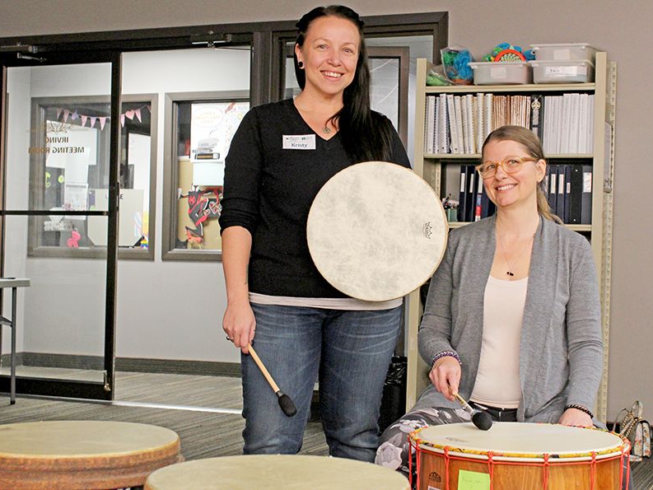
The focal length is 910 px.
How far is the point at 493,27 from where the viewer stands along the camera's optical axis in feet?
15.3

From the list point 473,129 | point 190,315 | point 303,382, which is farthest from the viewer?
point 190,315

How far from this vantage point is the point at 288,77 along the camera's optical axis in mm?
5098

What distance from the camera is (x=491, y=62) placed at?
14.0 ft

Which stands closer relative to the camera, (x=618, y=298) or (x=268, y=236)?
(x=268, y=236)

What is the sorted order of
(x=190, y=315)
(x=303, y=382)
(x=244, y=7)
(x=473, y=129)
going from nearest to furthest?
1. (x=303, y=382)
2. (x=473, y=129)
3. (x=244, y=7)
4. (x=190, y=315)

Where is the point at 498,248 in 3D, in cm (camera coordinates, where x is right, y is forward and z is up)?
(44, 230, -1)

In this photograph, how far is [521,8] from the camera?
4.61 meters

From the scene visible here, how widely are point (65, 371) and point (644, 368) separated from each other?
3356 mm

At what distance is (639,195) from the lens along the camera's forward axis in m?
4.42

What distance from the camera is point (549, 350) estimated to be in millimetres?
2139

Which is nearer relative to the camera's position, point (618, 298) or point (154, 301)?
point (618, 298)

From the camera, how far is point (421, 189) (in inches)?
83.1

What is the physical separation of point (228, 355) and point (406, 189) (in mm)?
4909

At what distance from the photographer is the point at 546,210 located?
2.38m

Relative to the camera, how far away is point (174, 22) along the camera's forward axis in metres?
5.27

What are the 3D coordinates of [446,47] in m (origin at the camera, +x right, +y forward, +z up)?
(0.62, 4.66, 1.02)

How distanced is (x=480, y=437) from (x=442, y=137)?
9.33 feet

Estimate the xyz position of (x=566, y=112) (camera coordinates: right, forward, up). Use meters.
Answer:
(1.09, 4.11, 0.60)

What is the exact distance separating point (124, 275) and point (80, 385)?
1.67 m

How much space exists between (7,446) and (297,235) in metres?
0.83

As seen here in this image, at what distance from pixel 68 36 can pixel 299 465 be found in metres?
4.66
